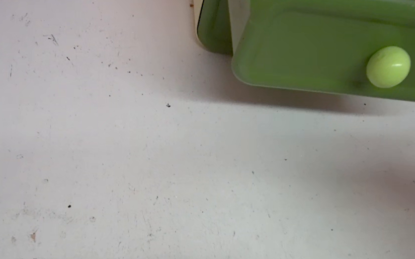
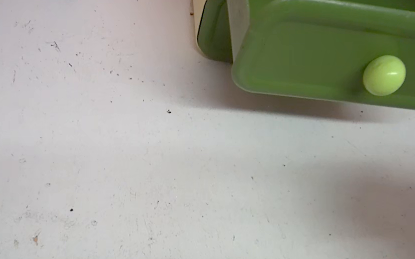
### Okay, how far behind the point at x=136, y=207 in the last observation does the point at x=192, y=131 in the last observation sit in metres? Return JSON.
{"estimate_m": 0.065}

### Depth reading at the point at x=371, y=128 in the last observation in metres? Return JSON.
{"estimate_m": 0.372}

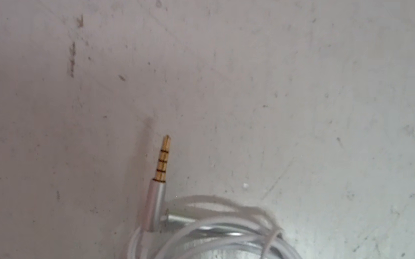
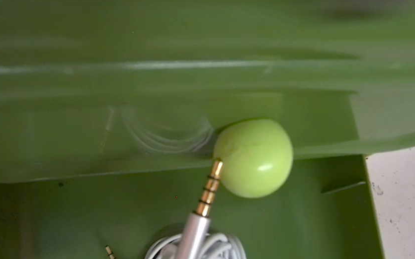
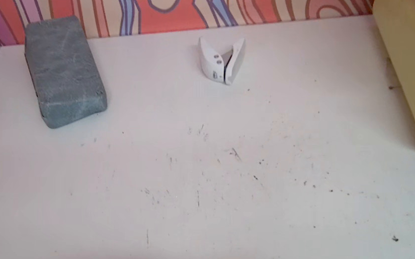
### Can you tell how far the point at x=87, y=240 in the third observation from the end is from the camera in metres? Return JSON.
{"estimate_m": 0.111}

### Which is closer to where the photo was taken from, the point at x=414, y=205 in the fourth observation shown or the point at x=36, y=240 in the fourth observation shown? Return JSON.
{"estimate": "point at x=36, y=240 in the fourth observation shown"}

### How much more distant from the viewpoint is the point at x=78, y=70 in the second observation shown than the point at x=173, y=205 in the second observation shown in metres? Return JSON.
{"estimate_m": 0.070}

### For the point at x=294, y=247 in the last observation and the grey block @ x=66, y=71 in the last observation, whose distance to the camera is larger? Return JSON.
{"estimate": "grey block @ x=66, y=71 in the last observation"}

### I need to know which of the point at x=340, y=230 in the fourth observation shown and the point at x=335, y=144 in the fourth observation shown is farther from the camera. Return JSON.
{"estimate": "point at x=340, y=230 in the fourth observation shown"}

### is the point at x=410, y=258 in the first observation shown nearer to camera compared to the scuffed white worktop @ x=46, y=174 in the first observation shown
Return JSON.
{"estimate": false}

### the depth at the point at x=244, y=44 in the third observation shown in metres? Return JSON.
{"estimate_m": 0.123}

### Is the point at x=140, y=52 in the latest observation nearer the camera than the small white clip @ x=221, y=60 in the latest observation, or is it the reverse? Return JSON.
{"estimate": "small white clip @ x=221, y=60 in the latest observation"}

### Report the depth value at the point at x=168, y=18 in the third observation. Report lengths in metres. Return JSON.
{"estimate_m": 0.115}

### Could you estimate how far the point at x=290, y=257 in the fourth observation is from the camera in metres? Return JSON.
{"estimate_m": 0.214}

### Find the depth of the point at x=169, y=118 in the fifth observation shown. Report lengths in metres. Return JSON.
{"estimate_m": 0.342}

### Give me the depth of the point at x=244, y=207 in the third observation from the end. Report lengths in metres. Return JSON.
{"estimate_m": 0.126}

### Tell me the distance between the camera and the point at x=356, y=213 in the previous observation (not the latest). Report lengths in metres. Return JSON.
{"estimate_m": 0.197}

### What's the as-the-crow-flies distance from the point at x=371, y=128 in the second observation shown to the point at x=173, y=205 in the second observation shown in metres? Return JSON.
{"estimate_m": 0.234}

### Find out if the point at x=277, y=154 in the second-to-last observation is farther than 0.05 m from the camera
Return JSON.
{"estimate": true}

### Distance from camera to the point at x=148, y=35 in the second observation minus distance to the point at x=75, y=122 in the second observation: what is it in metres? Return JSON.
{"estimate_m": 0.106}

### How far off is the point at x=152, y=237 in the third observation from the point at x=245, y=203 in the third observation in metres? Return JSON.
{"estimate_m": 0.037}

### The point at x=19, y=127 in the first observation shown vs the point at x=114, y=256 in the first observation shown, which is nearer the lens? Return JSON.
{"estimate": "point at x=114, y=256 in the first observation shown"}

